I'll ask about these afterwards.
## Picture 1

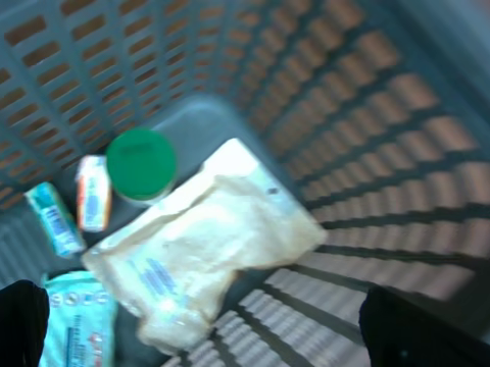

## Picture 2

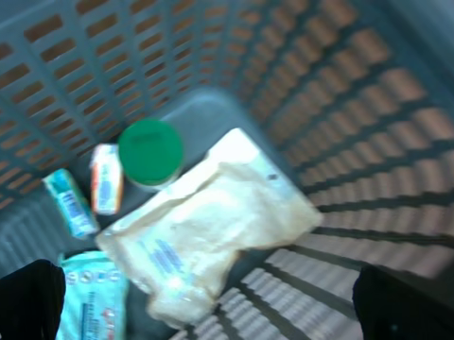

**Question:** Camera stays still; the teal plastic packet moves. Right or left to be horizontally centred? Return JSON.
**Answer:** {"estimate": "right"}

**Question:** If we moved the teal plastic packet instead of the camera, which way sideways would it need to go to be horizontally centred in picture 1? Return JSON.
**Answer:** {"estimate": "right"}

